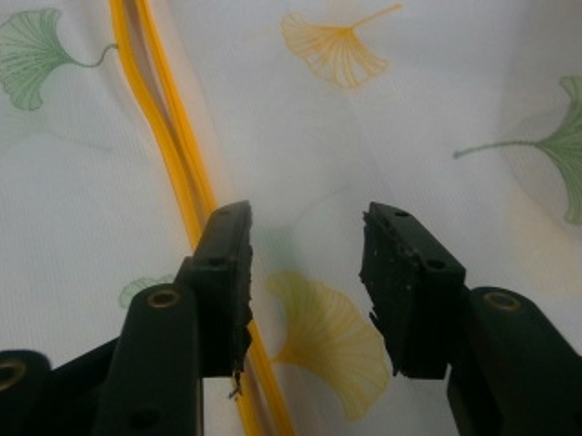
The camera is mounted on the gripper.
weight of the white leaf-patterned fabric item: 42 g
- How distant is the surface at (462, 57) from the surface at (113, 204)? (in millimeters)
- 167 mm
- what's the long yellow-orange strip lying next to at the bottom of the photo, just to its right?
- it's next to a yellow ginkgo leaf print on the white fabric.
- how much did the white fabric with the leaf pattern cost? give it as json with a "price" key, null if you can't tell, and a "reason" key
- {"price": null, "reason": "can't tell the price from the photo"}
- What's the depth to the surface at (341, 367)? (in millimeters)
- 143 mm
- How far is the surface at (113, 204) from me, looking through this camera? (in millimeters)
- 152 mm
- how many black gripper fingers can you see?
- there are two black gripper fingers.
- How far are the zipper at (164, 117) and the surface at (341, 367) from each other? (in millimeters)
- 122 mm
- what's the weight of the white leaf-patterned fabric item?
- the white leaf-patterned fabric item weighs 42 g.
